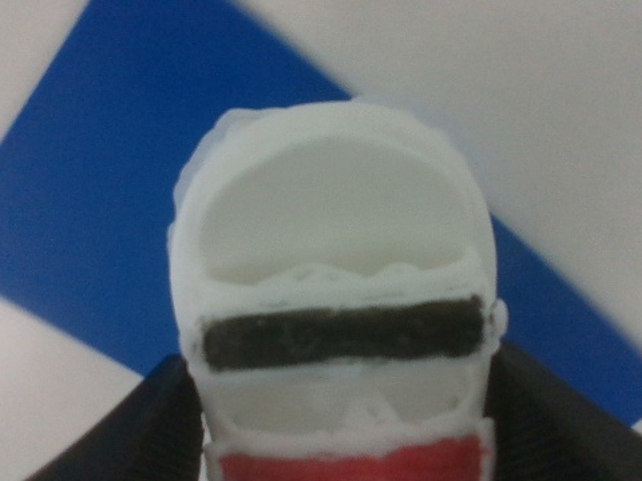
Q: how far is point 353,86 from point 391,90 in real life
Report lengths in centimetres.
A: About 0.9 cm
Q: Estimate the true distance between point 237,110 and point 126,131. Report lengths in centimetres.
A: About 2.5 cm
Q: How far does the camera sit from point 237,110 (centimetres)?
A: About 13.4 cm
